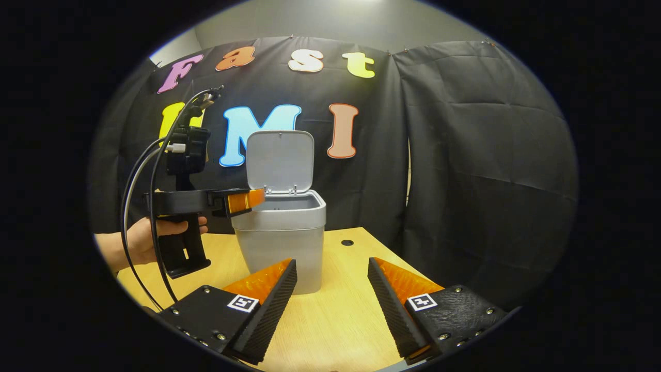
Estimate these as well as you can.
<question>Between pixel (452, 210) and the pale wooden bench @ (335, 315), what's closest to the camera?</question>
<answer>pale wooden bench @ (335, 315)</answer>
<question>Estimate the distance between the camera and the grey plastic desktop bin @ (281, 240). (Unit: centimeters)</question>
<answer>31.4</answer>
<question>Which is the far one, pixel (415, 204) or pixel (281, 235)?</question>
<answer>pixel (415, 204)</answer>
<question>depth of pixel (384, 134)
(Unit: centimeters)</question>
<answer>81.0</answer>
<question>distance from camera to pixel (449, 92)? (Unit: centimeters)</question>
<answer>52.0</answer>
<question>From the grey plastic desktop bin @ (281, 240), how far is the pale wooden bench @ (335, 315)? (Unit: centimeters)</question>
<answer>25.8</answer>
